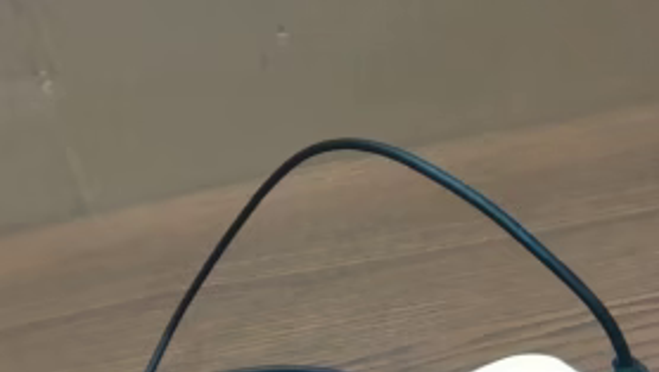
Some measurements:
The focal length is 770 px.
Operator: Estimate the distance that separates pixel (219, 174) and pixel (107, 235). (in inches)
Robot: 4.1 inches
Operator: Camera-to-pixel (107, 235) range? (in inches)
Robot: 23.4 inches
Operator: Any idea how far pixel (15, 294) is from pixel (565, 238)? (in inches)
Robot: 14.7 inches
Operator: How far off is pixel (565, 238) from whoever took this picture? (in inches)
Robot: 18.7 inches
